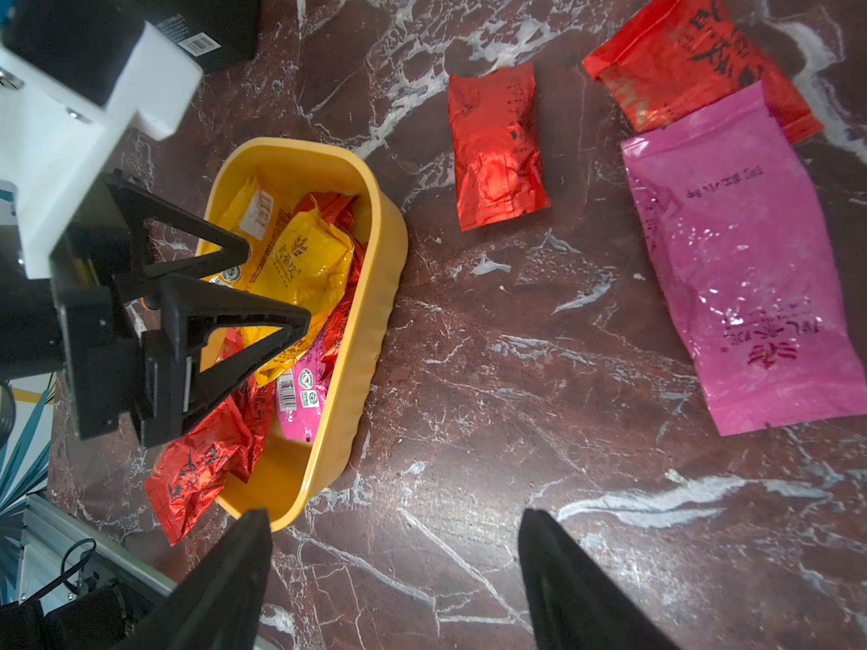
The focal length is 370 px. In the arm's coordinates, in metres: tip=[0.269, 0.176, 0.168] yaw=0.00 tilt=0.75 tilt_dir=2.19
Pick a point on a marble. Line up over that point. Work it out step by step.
Marble: pixel (537, 402)
Going straight down, the gripper lands at: (511, 434)
Gap right in the image ≈ 0.016 m
Gap up in the image ≈ 0.020 m
Image right, in the arm's axes = (cos(yaw), sin(yaw)) = (cos(0.00), sin(0.00)) = (1.000, 0.000)
Image up, in the arm's axes = (-sin(yaw), cos(yaw)) = (0.000, 1.000)
Move = gap right × image right + gap up × image up = 0.016 × (1.000, 0.000) + 0.020 × (0.000, 1.000) = (0.016, 0.020) m
Target = tip + move = (0.269, 0.176) + (0.016, 0.020) = (0.285, 0.196) m
Distance to move = √(0.016² + 0.020²) = 0.026 m
Lined up to begin with (within 0.02 m)? 0.026 ≥ 0.02, so no
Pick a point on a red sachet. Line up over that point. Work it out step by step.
Red sachet: pixel (500, 190)
Going straight down, the gripper lands at: (511, 434)
Gap right in the image ≈ 0.004 m
Gap up in the image ≈ 0.139 m
Image right, in the arm's axes = (cos(yaw), sin(yaw)) = (cos(0.00), sin(0.00)) = (1.000, 0.000)
Image up, in the arm's axes = (-sin(yaw), cos(yaw)) = (0.000, 1.000)
Move = gap right × image right + gap up × image up = 0.004 × (1.000, 0.000) + 0.139 × (0.000, 1.000) = (0.004, 0.139) m
Target = tip + move = (0.269, 0.176) + (0.004, 0.139) = (0.273, 0.315) m
Distance to move = √(0.004² + 0.139²) = 0.139 m
Lined up to begin with (within 0.02 m)? 0.139 ≥ 0.02, so no
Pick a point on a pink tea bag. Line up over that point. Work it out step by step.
Pink tea bag: pixel (739, 247)
Going straight down, the gripper lands at: (511, 434)
Gap right in the image ≈ 0.105 m
Gap up in the image ≈ 0.088 m
Image right, in the arm's axes = (cos(yaw), sin(yaw)) = (cos(0.00), sin(0.00)) = (1.000, 0.000)
Image up, in the arm's axes = (-sin(yaw), cos(yaw)) = (0.000, 1.000)
Move = gap right × image right + gap up × image up = 0.105 × (1.000, 0.000) + 0.088 × (0.000, 1.000) = (0.105, 0.088) m
Target = tip + move = (0.269, 0.176) + (0.105, 0.088) = (0.374, 0.264) m
Distance to move = √(0.105² + 0.088²) = 0.137 m
Lined up to begin with (within 0.02 m)? 0.137 ≥ 0.02, so no
